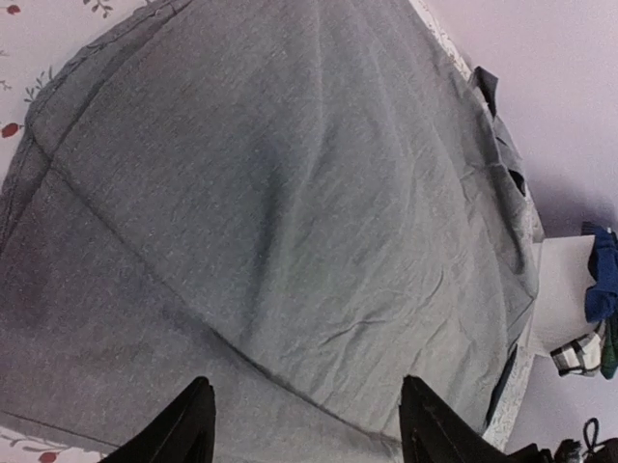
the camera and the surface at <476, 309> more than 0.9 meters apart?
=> No.
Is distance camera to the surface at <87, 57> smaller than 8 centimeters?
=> No.
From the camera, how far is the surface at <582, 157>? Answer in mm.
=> 430 millimeters.
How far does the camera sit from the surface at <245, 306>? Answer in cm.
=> 17.0 centimeters.
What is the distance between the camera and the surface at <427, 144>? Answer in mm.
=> 283 millimeters.
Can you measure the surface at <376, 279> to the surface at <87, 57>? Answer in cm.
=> 22.7 centimeters.
